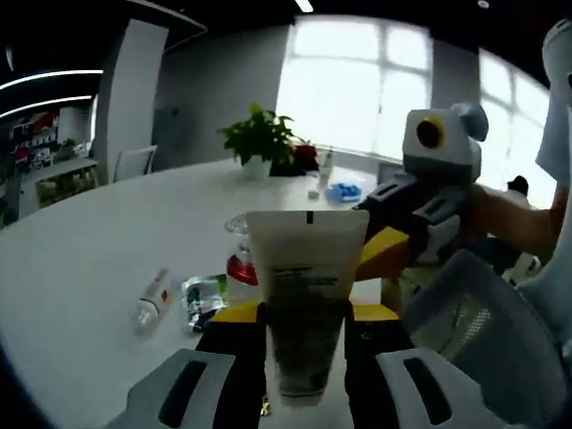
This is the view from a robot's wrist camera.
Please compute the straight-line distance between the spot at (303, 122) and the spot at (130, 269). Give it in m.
About 2.234 m
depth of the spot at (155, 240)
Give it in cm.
About 42.2 cm
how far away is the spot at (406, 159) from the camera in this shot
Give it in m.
About 0.177 m
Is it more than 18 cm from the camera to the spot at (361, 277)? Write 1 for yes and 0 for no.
0
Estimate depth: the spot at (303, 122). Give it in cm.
About 219.0 cm
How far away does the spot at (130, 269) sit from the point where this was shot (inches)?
About 12.4 in
